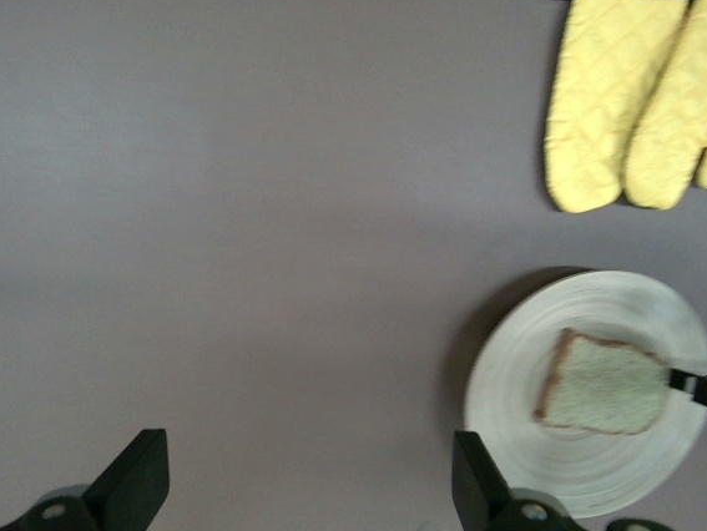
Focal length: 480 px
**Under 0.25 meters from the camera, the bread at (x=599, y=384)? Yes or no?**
no

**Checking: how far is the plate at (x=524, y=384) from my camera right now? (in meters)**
It's 0.55 meters away.

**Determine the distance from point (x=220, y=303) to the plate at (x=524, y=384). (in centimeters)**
Straight line: 35 centimeters.

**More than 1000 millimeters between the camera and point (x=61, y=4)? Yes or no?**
no

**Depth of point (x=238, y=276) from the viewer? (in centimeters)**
Close to 50 centimeters.

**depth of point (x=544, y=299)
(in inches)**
About 21 inches from the camera.

